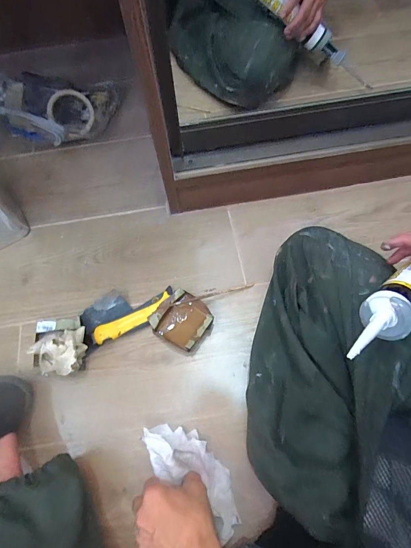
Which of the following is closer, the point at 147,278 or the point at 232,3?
the point at 147,278

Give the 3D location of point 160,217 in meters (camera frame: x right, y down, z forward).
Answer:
(-0.090, -0.113, 0.660)

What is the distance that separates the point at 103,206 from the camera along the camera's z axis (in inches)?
26.69

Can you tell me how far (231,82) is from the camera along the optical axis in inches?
28.08

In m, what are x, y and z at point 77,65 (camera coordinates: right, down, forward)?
(-0.370, -0.600, 0.948)

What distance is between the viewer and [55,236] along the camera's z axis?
2.132 feet

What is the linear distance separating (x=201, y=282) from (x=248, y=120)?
0.944 feet

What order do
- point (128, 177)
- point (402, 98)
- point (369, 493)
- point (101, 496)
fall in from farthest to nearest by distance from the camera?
point (128, 177) → point (402, 98) → point (101, 496) → point (369, 493)

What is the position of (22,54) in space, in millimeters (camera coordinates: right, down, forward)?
(-518, -621, 930)

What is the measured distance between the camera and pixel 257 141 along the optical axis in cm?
58.5

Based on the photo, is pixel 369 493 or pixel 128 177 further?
pixel 128 177

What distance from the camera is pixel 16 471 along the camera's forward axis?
416mm

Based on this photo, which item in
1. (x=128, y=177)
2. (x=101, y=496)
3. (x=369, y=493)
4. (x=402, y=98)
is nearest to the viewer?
(x=369, y=493)

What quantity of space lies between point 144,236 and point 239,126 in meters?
0.264

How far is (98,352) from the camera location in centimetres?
55.1

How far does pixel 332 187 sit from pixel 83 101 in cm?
56.4

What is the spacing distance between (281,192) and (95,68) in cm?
69.4

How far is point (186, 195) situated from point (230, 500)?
0.497 m

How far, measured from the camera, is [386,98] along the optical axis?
0.565 meters

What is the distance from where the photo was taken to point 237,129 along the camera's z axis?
0.556 metres

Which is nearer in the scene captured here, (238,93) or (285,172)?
(285,172)

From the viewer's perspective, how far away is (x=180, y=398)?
1.714 feet

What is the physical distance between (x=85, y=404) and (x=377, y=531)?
1.361 feet
